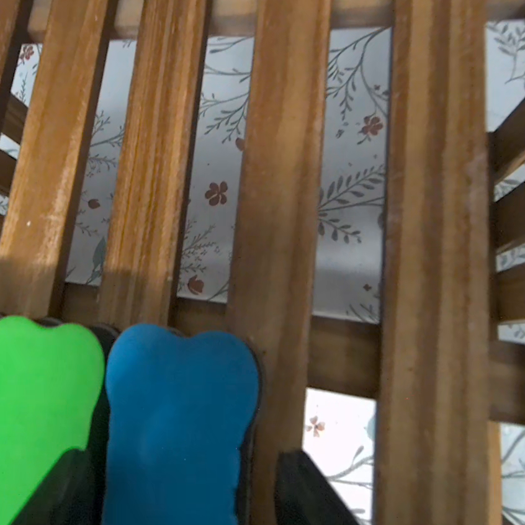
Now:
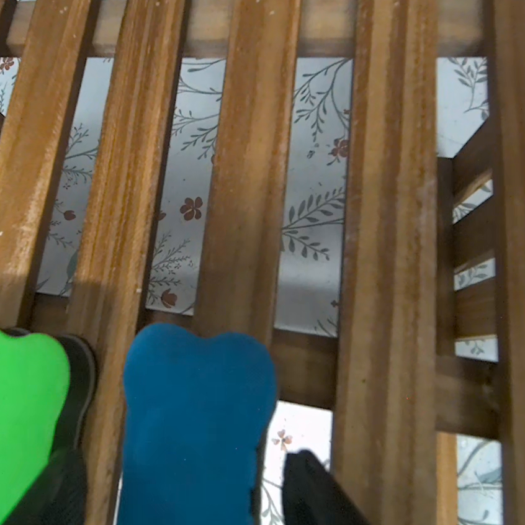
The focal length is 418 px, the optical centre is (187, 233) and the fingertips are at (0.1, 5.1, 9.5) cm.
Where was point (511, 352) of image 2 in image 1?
out of view
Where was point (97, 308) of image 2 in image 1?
[128, 297]
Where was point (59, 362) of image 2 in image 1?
[92, 352]
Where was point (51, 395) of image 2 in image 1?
[86, 385]
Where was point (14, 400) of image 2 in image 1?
[49, 391]
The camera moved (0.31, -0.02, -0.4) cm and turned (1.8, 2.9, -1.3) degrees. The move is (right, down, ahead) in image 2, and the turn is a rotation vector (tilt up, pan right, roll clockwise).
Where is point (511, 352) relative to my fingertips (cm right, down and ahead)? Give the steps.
Match in image 1: out of view, so can't triangulate
Estimated depth ≈ 10.5 cm
Right of the camera ≈ 8.2 cm
Down from the camera ≈ 2.8 cm
Offset = (right, down, depth) - fingertips = (8.2, 2.8, 10.5) - (0.1, 5.1, 9.5) = (8.1, -2.3, 1.0) cm
Would closing now pinch that exact spot? no
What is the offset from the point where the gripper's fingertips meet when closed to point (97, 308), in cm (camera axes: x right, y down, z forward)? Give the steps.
Match in image 1: (128, 297)
Lens distortion: small
Corrected for the turn = (128, 297) rotated by (-1.8, -2.9, 1.3) degrees = (104, 310)
Parallax in x = 104 - 97 = 7 px, too small to triangulate
Estimated depth ≈ 13.1 cm
Right of the camera ≈ -2.8 cm
Down from the camera ≈ 2.2 cm
Offset = (right, down, depth) - fingertips = (-2.8, 2.2, 13.1) - (0.1, 5.1, 9.5) = (-2.9, -2.9, 3.6) cm
Would closing now pinch that exact spot? no
